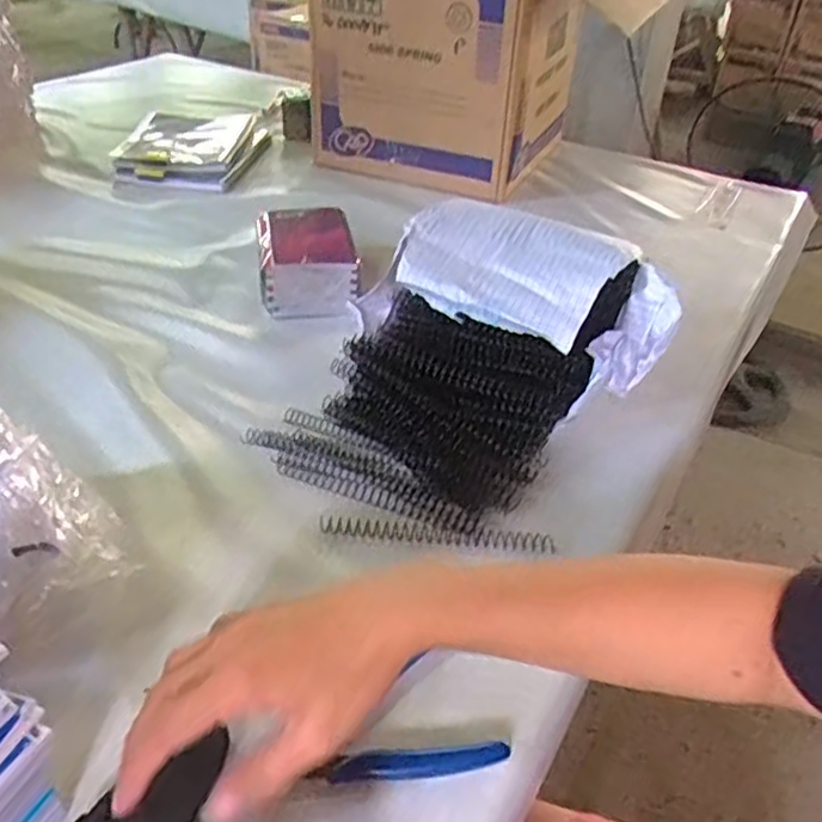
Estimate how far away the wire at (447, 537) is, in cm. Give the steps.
Endpoints: (318, 524), (554, 545)
True size: about 16.2 cm
Size in pixels = sqrt((554 - 318)^2 + (545 - 524)^2) = 237 px
Focal length: about 750 px
Depth = focal length * true size / size in pixels = 750 * 16.2 / 237 = 51.3 cm
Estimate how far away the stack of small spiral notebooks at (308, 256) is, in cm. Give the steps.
Endpoints: (308, 208), (308, 318)
True size: about 11.3 cm
Size in pixels = 318 - 208 = 110 px
Depth = focal length * true size / size in pixels = 750 * 11.3 / 110 = 77.0 cm
